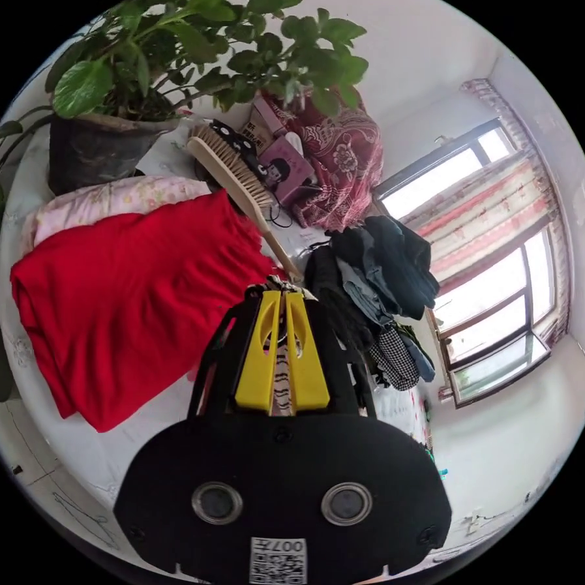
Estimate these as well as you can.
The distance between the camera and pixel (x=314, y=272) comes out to 718 millimeters.
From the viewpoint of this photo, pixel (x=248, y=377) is 68 millimeters away.
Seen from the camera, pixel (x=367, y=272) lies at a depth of 637 millimeters.
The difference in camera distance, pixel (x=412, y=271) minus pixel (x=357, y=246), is -108 millimeters.
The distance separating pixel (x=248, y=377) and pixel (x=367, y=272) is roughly 647 millimeters.
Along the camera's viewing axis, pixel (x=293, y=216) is 950 millimeters out.
